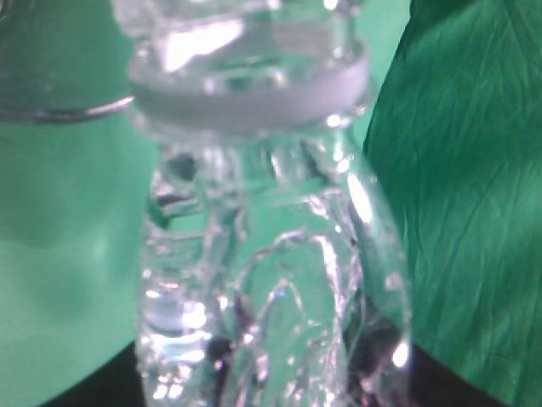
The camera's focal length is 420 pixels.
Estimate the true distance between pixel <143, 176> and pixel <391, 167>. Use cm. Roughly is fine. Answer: Straight line: 33 centimetres.
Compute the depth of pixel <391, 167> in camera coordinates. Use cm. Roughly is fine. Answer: The depth is 46 centimetres.
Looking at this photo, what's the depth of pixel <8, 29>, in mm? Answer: The camera is 135 millimetres from pixel <8, 29>.
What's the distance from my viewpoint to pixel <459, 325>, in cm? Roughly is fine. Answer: Its depth is about 39 centimetres.
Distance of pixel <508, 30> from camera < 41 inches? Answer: yes
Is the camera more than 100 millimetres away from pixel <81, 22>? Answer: yes
